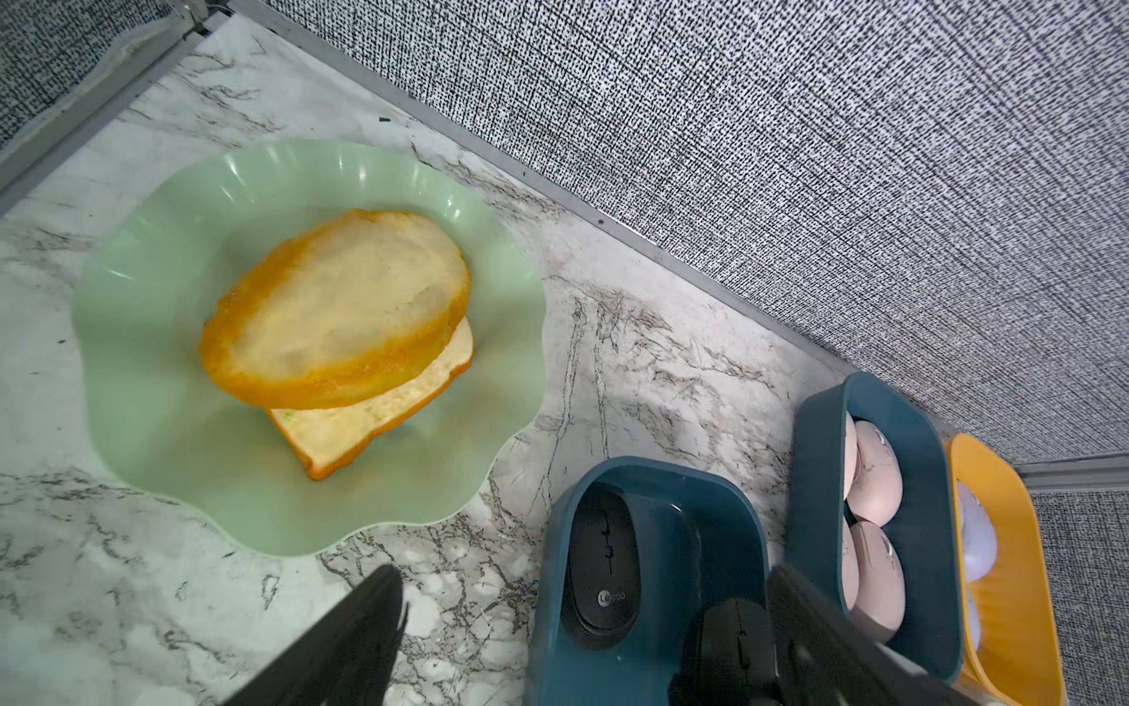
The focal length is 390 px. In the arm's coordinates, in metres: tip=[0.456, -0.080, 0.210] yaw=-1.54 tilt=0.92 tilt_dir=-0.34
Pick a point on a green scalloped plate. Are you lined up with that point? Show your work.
Green scalloped plate: at (153, 368)
Going straight down, the gripper lands at: (448, 544)
Offset right in the image ≈ -0.153 m
Offset up in the image ≈ 0.079 m
Image right, in the arm's axes = (cos(yaw), sin(yaw)) = (cos(-1.54), sin(-1.54)) = (0.031, -1.000)
Image up, in the arm's axes = (-sin(yaw), cos(yaw)) = (1.000, 0.031)
Move = offset right * image right + offset up * image up = -0.153 * (0.031, -1.000) + 0.079 * (1.000, 0.031) = (0.074, 0.155) m
Target = tip + move = (0.456, -0.080) + (0.074, 0.155) = (0.530, 0.075) m
Distance to move = sqrt(0.074^2 + 0.155^2) = 0.172 m
Lined up (within 0.02 m)? 0.172 >= 0.02, so no
